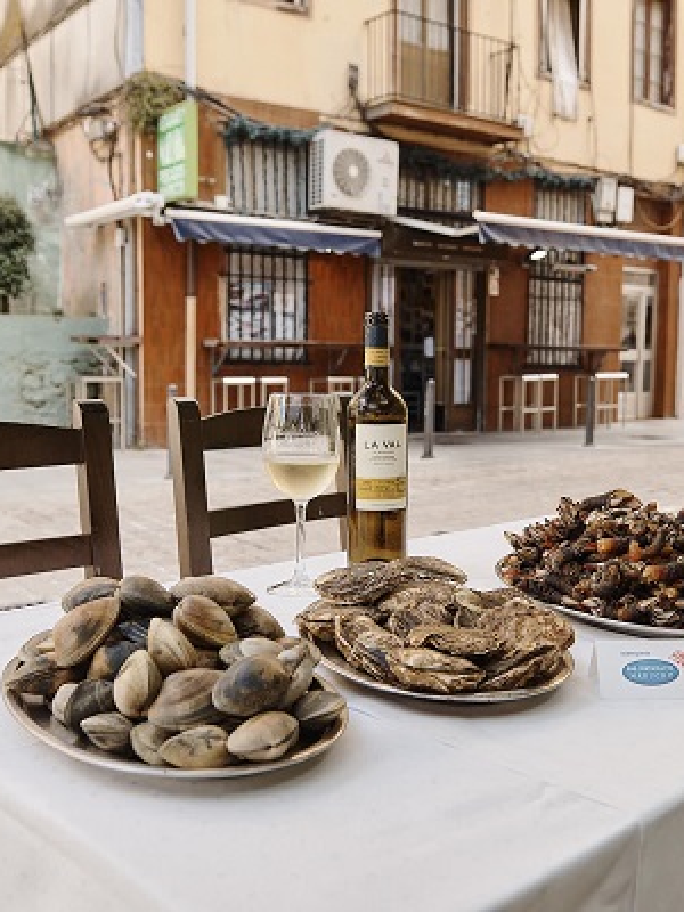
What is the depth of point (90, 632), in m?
0.915
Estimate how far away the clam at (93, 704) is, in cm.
86.3
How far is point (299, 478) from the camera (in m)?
1.418
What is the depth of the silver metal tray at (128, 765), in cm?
83.7
